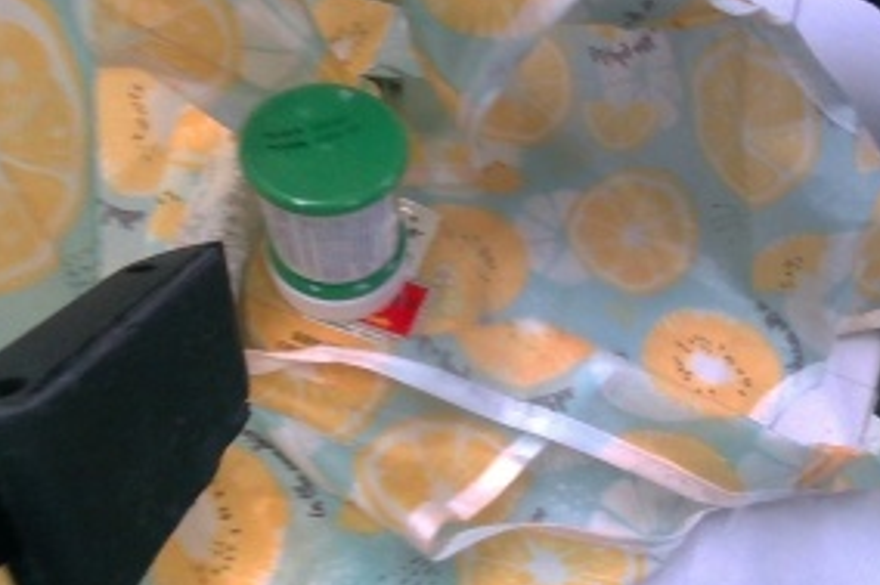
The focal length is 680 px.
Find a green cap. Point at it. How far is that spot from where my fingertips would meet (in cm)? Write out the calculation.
Where the fingertips would meet: pixel (547, 305), depth ≈ 10.8 cm
Green cap: pixel (323, 147), depth ≈ 16.0 cm
Ahead = object depth - fingertip depth = 16.0 - 10.8 = 5.2 cm
Right of the fingertips ≈ -5.1 cm
Down from the fingertips ≈ -4.0 cm
Distance = √(ahead² + right² + down²) = √(5.2² + (-5.1)² + (-4.0)²) = 8.3 cm
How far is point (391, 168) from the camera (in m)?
0.16
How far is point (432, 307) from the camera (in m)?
0.20
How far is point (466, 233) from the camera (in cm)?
24.4
